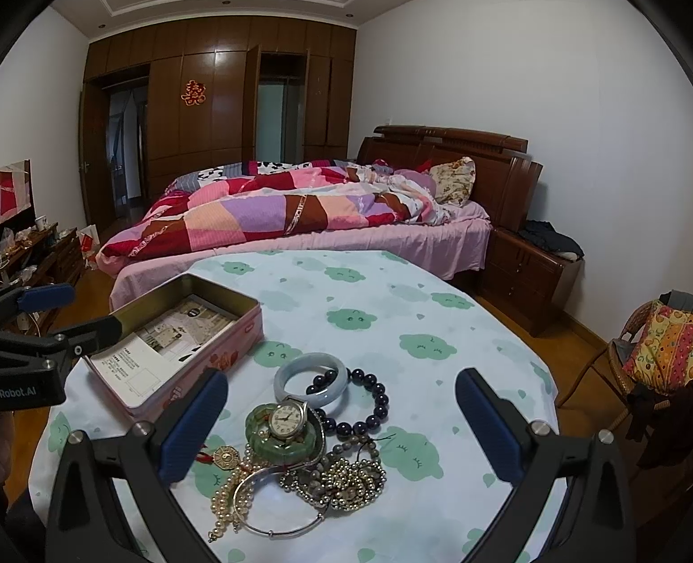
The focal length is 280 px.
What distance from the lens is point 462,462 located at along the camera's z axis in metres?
0.177

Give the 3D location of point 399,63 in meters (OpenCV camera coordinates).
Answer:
(0.581, -2.334, 2.198)

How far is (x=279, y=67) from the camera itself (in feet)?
9.281

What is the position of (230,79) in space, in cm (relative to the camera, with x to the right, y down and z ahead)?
(-133.2, -239.1, 234.6)

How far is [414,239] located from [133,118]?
4673 millimetres

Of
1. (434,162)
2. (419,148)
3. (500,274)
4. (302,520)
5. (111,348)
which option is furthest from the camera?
(419,148)

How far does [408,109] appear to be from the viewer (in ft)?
7.575

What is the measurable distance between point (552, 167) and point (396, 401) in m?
1.841

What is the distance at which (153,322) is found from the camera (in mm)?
301

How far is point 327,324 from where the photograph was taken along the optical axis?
349 millimetres

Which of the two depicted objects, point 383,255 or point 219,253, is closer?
point 383,255

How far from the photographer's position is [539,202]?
142.4 cm

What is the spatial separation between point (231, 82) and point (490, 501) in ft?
12.024

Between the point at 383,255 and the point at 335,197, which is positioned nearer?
the point at 383,255

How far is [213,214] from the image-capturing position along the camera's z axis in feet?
2.990

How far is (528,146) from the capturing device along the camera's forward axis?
4.528ft

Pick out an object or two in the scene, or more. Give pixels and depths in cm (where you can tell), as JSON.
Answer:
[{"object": "gold charm", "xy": [226, 457], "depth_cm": 17.4}, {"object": "bed", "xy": [303, 211], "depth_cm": 106.4}, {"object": "pale jade bangle", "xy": [287, 375]}, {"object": "open pink tin box", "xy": [240, 329], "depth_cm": 27.1}, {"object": "nightstand", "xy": [526, 273], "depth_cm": 127.1}, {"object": "wicker chair", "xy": [636, 320]}]

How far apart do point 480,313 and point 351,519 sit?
1.088 ft
